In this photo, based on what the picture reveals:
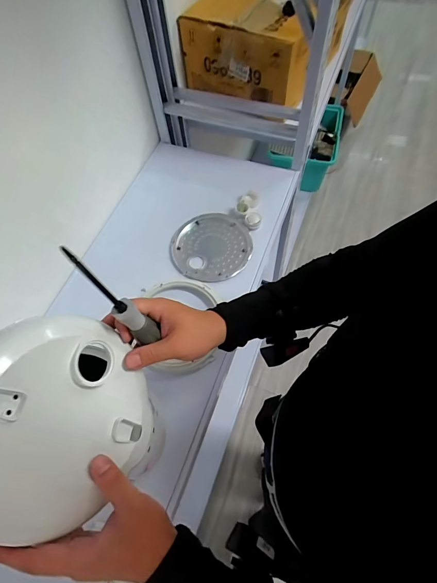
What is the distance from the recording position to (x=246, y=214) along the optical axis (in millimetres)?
805

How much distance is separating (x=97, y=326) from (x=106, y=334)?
0.042ft

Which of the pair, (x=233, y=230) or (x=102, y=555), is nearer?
(x=102, y=555)

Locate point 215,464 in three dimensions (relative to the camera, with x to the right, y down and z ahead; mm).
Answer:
(-14, 720, 1381)

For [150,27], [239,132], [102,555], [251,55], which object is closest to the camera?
[102,555]

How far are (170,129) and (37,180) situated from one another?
39.2 cm

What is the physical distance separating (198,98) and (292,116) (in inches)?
10.56

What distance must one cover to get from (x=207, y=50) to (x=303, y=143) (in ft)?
1.184

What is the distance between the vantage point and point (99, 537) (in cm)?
30.0

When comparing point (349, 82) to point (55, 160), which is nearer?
point (55, 160)

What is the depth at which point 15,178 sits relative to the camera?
83.2cm

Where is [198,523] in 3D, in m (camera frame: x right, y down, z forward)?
(-0.074, 0.859, 1.230)

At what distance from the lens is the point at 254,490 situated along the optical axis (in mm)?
1384

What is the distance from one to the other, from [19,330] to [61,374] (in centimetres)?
5.7

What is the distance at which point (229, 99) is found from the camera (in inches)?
35.72

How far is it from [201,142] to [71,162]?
0.498 m

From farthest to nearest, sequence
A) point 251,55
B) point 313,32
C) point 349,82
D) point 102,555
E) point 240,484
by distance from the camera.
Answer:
point 349,82 → point 240,484 → point 251,55 → point 313,32 → point 102,555

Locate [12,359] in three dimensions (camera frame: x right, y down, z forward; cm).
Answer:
(-18.1, 6.0, 29.1)

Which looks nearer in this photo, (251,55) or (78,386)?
(78,386)

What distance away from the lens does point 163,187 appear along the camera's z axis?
0.898 metres

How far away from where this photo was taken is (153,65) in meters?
0.825

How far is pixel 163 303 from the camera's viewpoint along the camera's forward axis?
0.396 meters

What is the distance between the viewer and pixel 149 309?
0.384 metres
